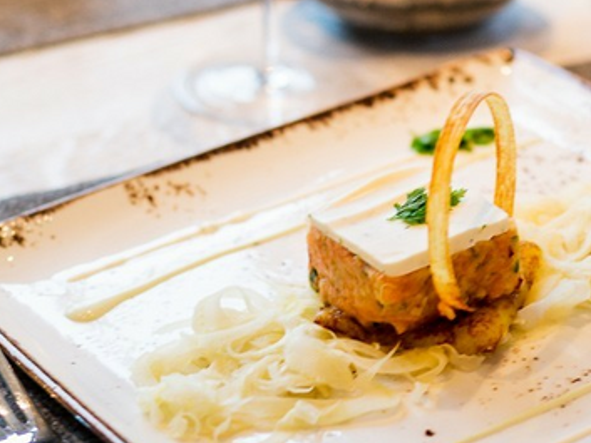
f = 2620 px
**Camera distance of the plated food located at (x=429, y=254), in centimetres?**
78.4 centimetres

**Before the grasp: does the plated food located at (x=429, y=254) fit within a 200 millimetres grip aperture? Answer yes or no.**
yes

